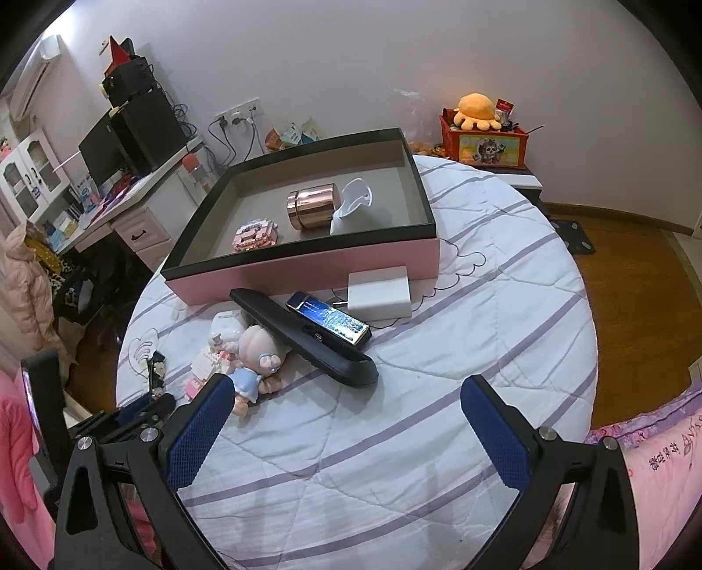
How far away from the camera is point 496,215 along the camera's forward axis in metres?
0.256

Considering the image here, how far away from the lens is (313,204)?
266 mm

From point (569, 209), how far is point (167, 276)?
1.794 m

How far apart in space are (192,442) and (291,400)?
0.127m

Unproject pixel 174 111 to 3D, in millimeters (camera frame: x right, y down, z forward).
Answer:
(-867, -959, 910)

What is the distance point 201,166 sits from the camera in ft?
3.122

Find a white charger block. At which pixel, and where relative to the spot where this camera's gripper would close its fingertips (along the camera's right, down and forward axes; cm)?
(380, 292), offset (2.6, -4.3, 8.1)

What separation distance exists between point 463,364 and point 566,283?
13.5 cm

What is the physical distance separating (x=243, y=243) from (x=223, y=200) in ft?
0.458

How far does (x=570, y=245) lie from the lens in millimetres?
1005

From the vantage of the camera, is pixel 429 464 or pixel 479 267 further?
pixel 479 267

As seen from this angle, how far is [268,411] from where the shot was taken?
0.625 ft

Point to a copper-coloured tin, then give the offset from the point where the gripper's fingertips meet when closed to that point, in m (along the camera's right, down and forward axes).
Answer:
[314,209], offset (-0.034, -0.131, 0.139)

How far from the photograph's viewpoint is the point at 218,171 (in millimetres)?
1194

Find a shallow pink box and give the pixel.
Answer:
(306, 267)

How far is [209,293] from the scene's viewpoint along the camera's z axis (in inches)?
10.41

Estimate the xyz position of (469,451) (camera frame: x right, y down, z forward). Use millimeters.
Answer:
(78, 96, 140)

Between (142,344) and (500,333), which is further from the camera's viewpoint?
(142,344)

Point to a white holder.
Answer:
[351, 205]

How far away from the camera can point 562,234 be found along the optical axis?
41.58 inches

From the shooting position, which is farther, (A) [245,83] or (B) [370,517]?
(A) [245,83]
